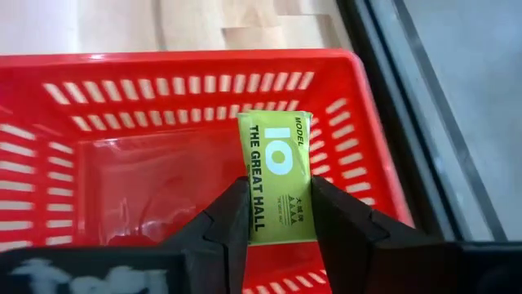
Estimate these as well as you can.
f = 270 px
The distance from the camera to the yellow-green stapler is 10.4 cm.
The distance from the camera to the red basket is 13.9 cm.
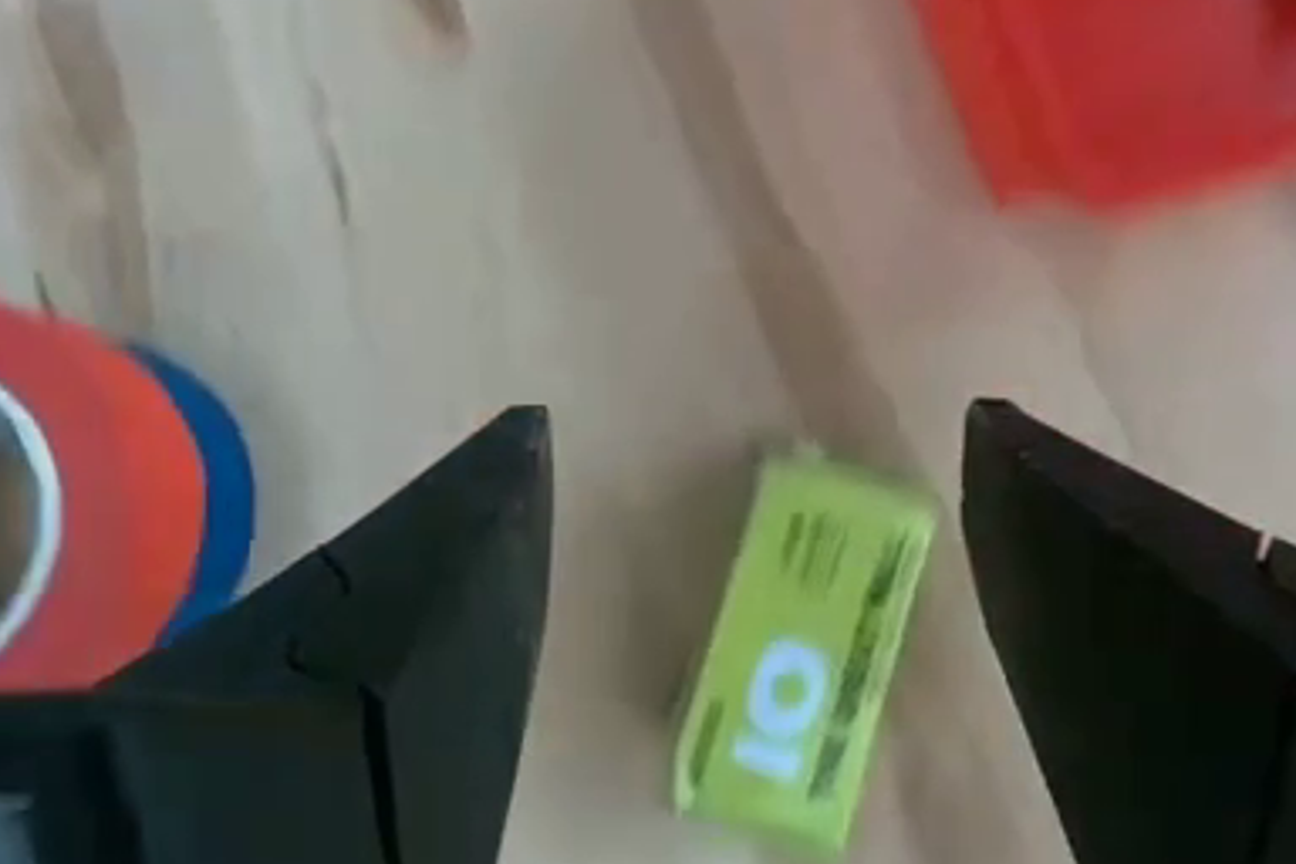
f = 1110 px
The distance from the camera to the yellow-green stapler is 17.2 cm.
